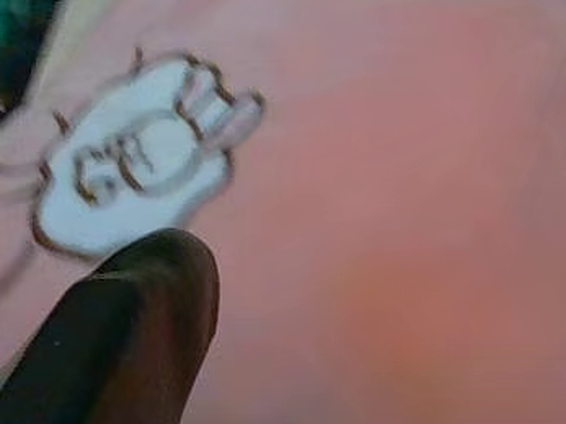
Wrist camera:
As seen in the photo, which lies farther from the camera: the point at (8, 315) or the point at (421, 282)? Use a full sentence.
Of the two, the point at (8, 315) and the point at (421, 282), the farther is the point at (8, 315).

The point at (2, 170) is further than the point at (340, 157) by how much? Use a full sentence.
The distance from the camera to the point at (2, 170) minus the distance to the point at (340, 157) comes out to 3.3 centimetres.

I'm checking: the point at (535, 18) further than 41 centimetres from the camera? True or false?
false

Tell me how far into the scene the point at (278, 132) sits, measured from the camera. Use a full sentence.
Seen from the camera, the point at (278, 132) lies at a depth of 21.8 centimetres.

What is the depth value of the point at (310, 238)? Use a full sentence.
The point at (310, 238) sits 18.9 centimetres from the camera.

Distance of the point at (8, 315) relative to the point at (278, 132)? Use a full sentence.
The direct distance between the point at (278, 132) and the point at (8, 315) works out to 9.8 centimetres.

